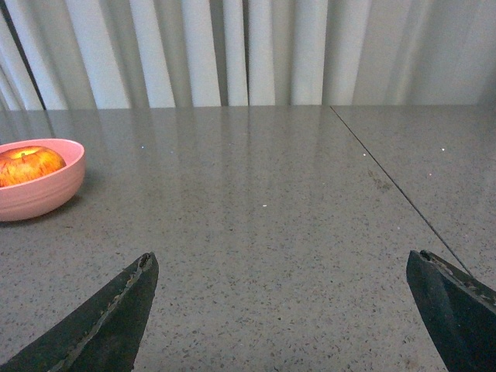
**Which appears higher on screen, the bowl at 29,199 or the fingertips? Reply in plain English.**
The bowl at 29,199 is higher in the image.

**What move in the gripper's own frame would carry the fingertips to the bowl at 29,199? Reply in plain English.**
Using the gripper's own axes, the move from the fingertips to the bowl at 29,199 is 21.6 cm left, 8.4 cm down and 17.0 cm forward.

